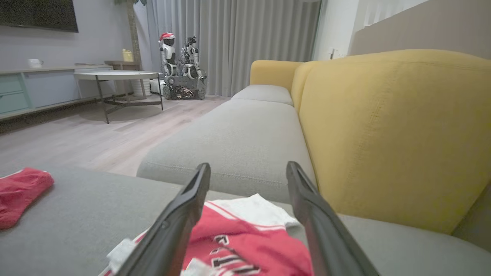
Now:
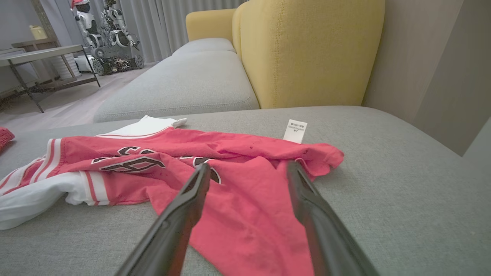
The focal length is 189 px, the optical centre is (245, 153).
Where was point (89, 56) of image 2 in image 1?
[162, 81]
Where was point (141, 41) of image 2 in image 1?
[208, 75]
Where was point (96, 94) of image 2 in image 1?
[157, 117]
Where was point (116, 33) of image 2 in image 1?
[189, 67]
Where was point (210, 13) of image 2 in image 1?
[274, 63]
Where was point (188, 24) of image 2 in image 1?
[253, 69]
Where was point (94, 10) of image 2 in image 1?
[176, 45]
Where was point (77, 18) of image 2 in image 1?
[161, 49]
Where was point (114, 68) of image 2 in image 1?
[179, 95]
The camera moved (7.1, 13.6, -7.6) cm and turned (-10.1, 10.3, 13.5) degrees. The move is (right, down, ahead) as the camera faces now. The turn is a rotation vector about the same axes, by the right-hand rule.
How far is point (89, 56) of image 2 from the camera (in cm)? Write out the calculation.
Match in image 1: (162, 81)
Lens distortion: too large to triangulate
Depth: about 271.1 cm
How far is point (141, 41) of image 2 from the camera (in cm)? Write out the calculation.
Match in image 1: (208, 75)
Lens distortion: small
Without the rotation = (208, 75) rotated by (10.1, -10.3, -13.5) degrees = (141, 43)
Disparity in y = 43 - 41 = 2 px, too small to triangulate
Depth: about 316.0 cm
